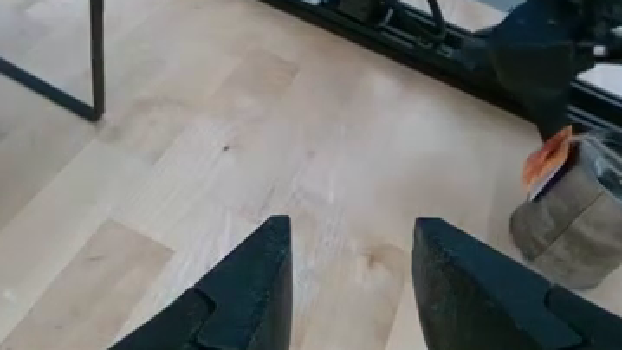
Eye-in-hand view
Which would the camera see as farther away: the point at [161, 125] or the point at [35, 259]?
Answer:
point at [161, 125]
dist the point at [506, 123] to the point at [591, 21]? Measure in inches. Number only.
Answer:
7.2
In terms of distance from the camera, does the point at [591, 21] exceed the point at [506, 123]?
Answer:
no
